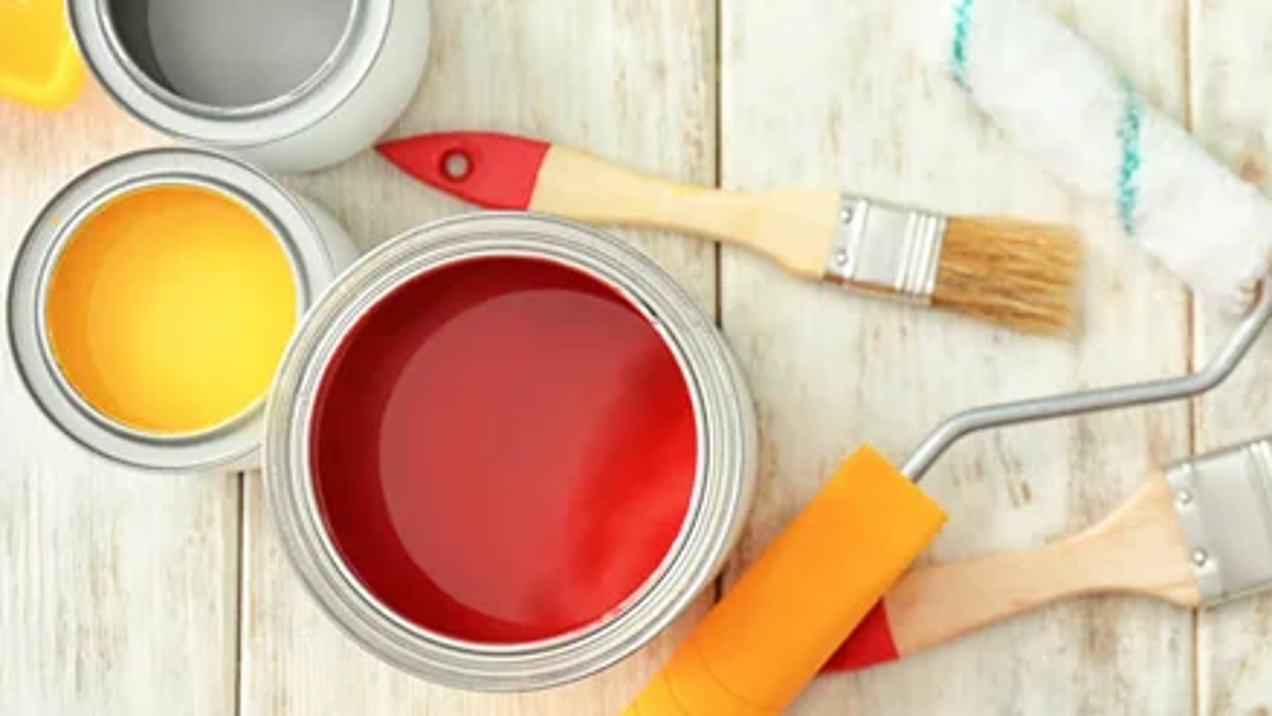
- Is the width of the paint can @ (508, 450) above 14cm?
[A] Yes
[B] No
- B
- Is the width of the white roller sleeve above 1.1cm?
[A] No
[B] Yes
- B
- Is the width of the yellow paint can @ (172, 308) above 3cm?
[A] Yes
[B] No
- A
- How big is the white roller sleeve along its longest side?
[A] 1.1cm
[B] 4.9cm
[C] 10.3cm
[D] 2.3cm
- C
